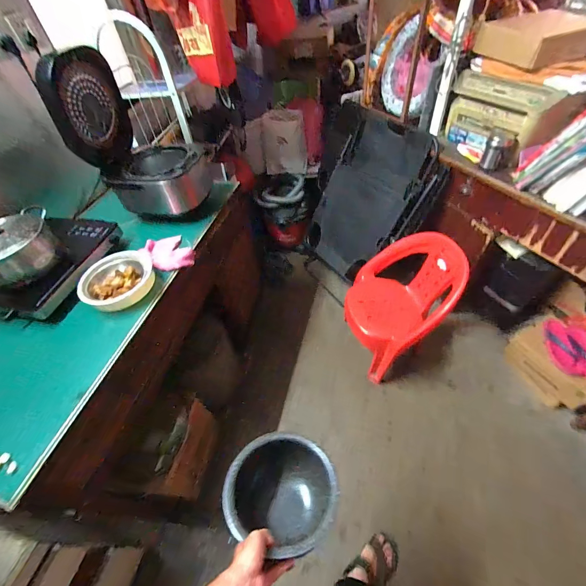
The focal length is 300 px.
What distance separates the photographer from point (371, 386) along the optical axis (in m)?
1.521

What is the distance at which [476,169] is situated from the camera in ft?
4.213

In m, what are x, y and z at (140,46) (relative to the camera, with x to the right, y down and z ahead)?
(-0.654, -1.054, 1.282)

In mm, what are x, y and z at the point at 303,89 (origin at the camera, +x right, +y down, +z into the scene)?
(79, -1466, 2158)

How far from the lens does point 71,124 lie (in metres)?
0.966

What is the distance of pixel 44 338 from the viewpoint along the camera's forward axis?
885 millimetres

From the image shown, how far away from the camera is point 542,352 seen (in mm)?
1438

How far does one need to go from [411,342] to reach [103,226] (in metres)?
1.301

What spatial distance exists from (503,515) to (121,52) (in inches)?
97.19

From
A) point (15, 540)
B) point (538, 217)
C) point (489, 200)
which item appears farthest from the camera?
point (489, 200)

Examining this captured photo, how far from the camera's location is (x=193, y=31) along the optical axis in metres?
1.228

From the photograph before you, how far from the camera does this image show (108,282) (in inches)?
36.86

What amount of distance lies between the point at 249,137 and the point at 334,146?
2.080ft

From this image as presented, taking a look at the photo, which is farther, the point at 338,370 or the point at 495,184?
the point at 338,370

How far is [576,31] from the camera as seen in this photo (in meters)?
1.078

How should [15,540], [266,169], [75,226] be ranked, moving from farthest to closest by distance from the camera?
1. [266,169]
2. [75,226]
3. [15,540]

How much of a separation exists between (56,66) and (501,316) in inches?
81.19

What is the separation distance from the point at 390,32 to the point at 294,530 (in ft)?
7.814

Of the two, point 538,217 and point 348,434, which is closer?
point 538,217

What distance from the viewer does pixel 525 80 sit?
1.149 m

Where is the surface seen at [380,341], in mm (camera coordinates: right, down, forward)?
(400, 221, 1373)

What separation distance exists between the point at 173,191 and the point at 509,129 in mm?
1358

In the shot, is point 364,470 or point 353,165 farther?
point 353,165
